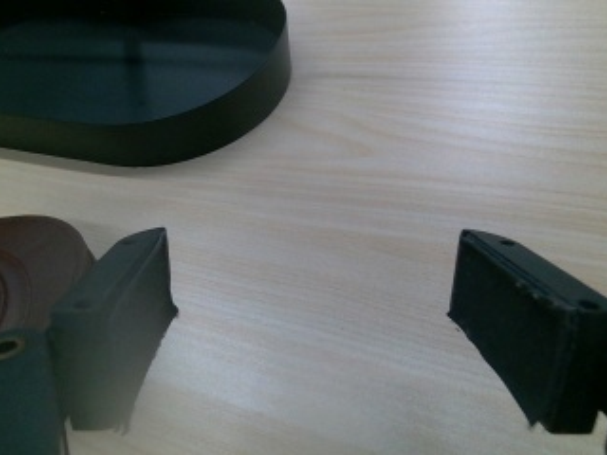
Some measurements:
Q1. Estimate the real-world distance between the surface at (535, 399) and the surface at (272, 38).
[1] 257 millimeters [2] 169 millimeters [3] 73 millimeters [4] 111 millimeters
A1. [1]

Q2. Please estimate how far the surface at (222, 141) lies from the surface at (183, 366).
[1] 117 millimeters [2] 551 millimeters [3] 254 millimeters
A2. [1]

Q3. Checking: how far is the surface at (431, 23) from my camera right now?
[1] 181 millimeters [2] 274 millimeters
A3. [2]

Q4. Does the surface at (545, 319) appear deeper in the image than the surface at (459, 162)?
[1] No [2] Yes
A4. [1]

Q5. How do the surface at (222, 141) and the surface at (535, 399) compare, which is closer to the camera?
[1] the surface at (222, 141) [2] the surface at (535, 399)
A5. [2]

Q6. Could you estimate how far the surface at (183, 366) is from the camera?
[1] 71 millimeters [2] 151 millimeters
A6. [2]

